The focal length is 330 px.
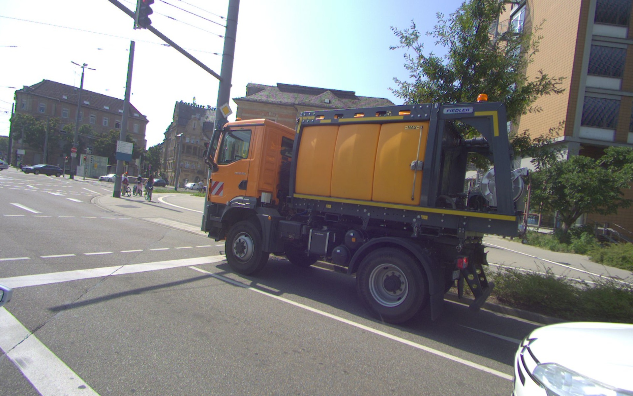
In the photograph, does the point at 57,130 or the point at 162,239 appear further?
the point at 57,130

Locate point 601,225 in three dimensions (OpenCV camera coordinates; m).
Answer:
(18.31, 1.18, 21.04)

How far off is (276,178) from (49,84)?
308 feet

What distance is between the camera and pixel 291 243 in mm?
6417

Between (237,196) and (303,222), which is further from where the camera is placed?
(237,196)

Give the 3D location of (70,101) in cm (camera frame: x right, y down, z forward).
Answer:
(-5643, -2297, 7407)

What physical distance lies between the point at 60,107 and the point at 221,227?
89.3 metres

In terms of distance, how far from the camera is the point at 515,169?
439 centimetres

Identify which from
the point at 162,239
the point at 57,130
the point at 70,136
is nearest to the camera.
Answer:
the point at 162,239

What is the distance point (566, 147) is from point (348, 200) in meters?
4.39

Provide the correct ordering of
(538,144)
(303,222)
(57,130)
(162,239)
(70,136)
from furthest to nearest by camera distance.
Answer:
(57,130) > (70,136) > (162,239) > (538,144) > (303,222)

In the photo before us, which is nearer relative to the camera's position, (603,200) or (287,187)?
(287,187)

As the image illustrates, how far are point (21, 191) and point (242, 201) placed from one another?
18.9m

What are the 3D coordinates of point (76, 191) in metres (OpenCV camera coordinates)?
(-17.73, -1.12, 23.88)

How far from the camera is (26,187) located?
20371 mm

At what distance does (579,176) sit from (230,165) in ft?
72.6

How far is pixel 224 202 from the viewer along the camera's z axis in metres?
6.80

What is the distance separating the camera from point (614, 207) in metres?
19.6

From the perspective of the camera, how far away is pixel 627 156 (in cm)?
1842

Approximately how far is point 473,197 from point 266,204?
3.93m

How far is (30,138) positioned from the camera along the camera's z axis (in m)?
64.9

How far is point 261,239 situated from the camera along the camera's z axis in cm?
609

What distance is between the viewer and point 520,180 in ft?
14.8
